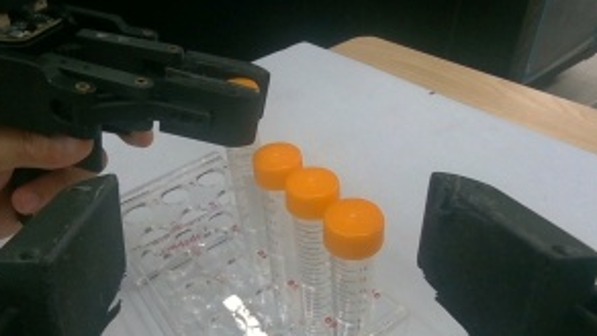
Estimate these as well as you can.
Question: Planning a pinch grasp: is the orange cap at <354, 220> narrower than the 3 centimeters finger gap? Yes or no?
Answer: yes

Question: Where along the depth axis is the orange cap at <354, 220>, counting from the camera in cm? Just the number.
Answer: 15.1

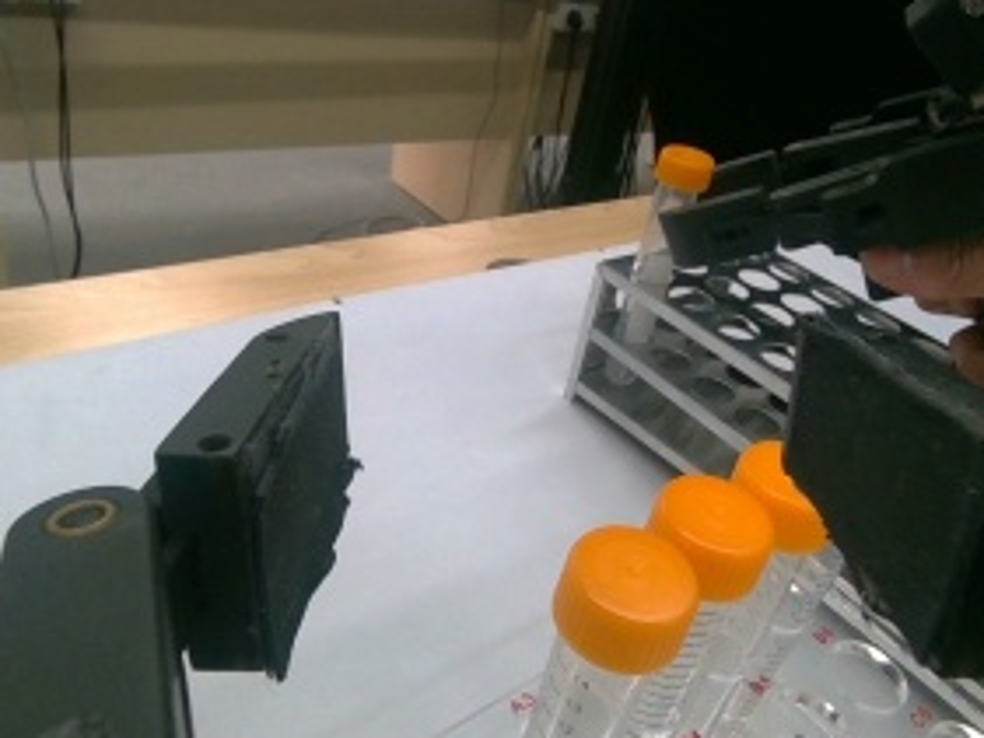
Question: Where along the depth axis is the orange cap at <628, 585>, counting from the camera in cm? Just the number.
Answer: 11.3

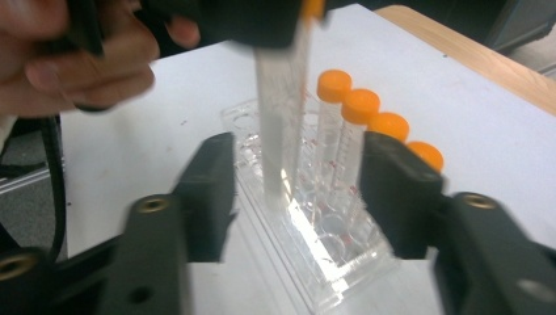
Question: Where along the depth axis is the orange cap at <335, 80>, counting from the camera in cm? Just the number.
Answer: 17.2

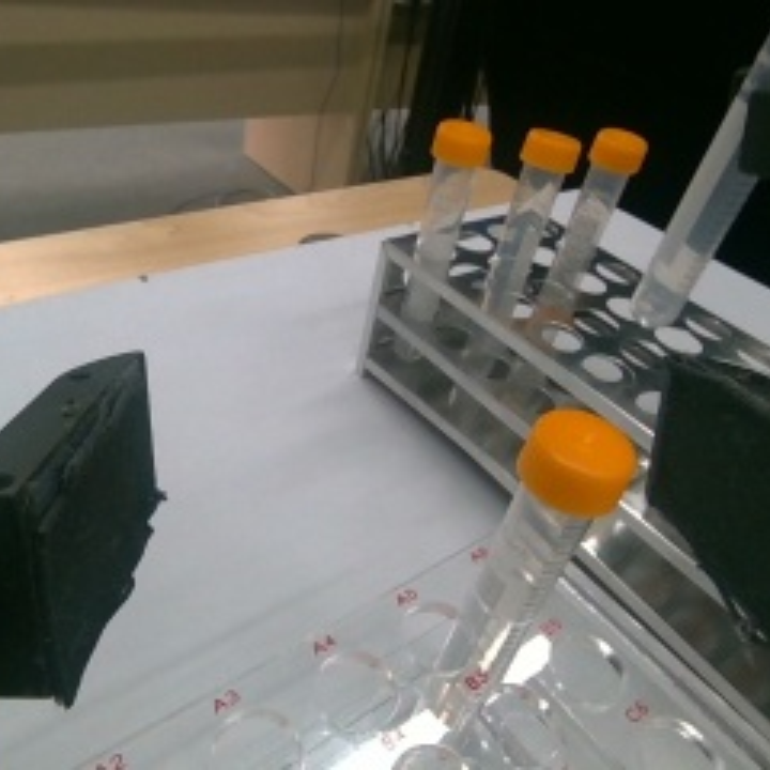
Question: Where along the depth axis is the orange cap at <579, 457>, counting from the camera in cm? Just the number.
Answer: 13.4

